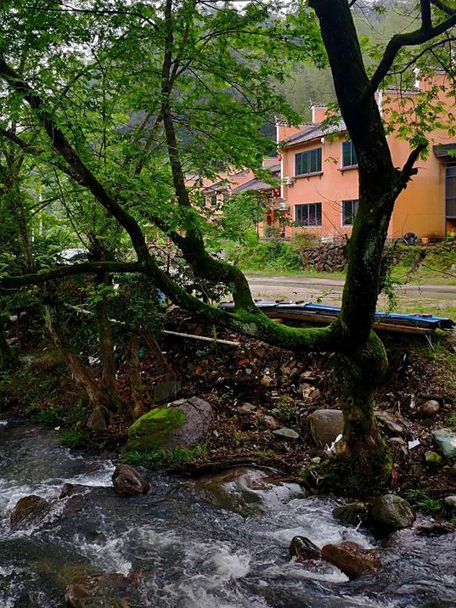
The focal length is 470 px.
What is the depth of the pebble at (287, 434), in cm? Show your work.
Edge pixels: (273, 430), (299, 437)
True span ≈ 40.6 cm
Span in pixels = √((299 - 273)² + (437 - 430)²) = 27 px
Depth = focal length × true span / span in pixels = 470 × 40.6 / 27 = 706.7 cm
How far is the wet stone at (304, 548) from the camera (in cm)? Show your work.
Edge pixels: (288, 549), (320, 549)
True span ≈ 34.1 cm
Span in pixels = 320 - 288 = 32 px
Depth = focal length × true span / span in pixels = 470 × 34.1 / 32 = 500.8 cm
